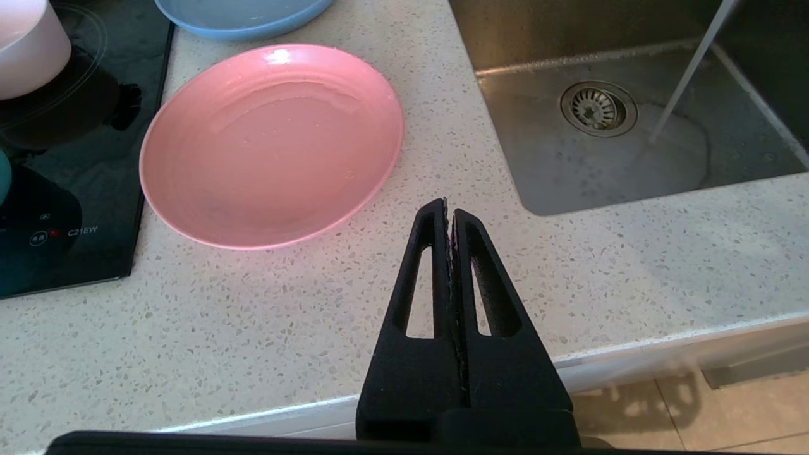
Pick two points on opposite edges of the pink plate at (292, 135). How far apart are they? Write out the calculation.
Actual size: about 20.3 cm
Edges: (152, 206), (390, 87)
Size in the image = sqrt((390 - 152)^2 + (206 - 87)^2) = 266 px
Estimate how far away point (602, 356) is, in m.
0.263
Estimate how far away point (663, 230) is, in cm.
29.8
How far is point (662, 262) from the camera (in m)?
0.289
